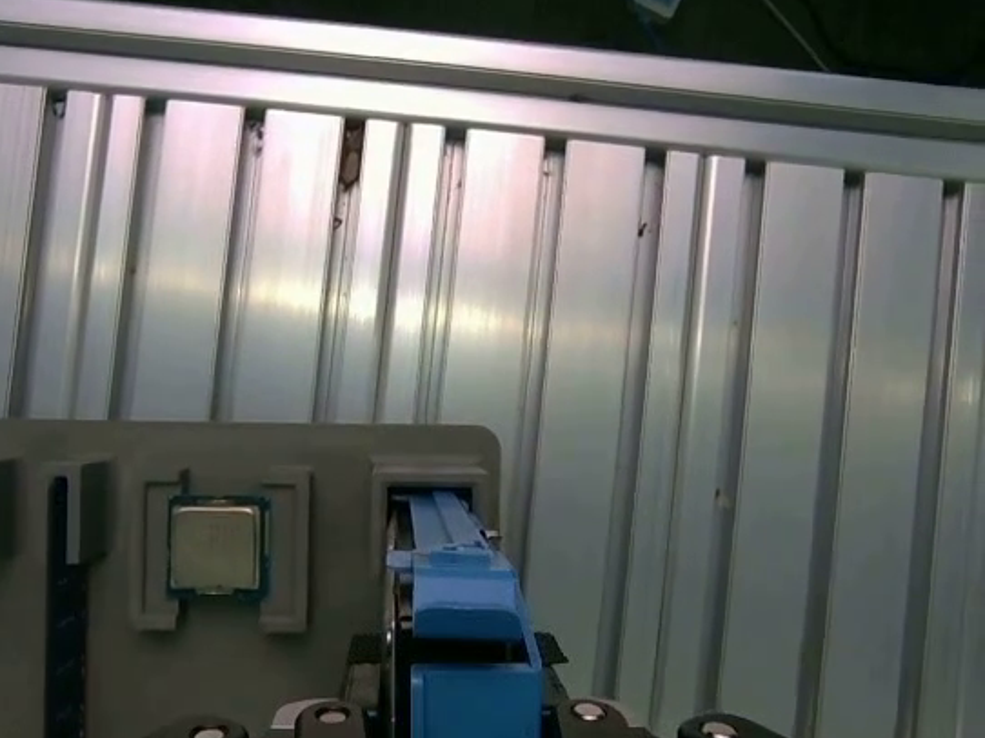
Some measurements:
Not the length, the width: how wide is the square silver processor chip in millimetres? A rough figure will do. About 33 millimeters, judging by the image.
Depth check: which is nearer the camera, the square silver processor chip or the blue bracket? Looks like the blue bracket.
